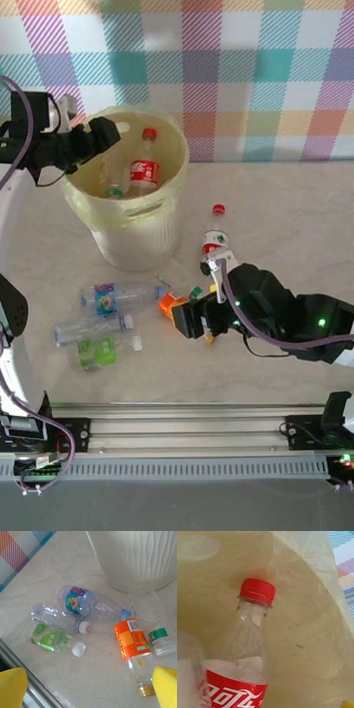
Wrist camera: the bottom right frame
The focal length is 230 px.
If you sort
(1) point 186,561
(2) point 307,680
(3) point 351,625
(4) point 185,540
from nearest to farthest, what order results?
(4) point 185,540
(1) point 186,561
(3) point 351,625
(2) point 307,680

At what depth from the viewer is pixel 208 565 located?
0.18 meters

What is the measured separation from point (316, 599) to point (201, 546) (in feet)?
0.35

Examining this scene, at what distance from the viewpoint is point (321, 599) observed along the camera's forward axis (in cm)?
21.0

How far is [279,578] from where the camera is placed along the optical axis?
0.20 m

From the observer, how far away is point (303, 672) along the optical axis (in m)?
0.24

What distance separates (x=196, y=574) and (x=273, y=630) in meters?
0.10

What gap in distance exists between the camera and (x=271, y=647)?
25.1 cm

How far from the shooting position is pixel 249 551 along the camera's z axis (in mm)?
175

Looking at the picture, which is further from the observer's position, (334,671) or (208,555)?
(334,671)

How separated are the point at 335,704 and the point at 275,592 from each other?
0.390ft

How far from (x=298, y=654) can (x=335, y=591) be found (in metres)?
0.07

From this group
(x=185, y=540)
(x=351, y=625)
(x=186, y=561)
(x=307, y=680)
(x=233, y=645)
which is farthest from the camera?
(x=307, y=680)

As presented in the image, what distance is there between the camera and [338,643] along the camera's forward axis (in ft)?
0.74

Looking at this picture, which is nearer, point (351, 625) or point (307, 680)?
point (351, 625)

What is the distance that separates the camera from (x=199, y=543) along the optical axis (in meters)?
0.16

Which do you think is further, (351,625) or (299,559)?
(351,625)

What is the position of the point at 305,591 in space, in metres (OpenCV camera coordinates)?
(0.034, -0.024, 0.208)

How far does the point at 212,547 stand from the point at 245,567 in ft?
0.11

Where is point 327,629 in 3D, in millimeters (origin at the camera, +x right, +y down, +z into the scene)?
(56, 9, 223)

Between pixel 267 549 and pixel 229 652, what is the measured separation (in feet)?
0.28

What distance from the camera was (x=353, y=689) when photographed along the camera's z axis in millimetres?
222

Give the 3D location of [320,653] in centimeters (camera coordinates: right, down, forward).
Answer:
(5.3, 3.3, 23.4)
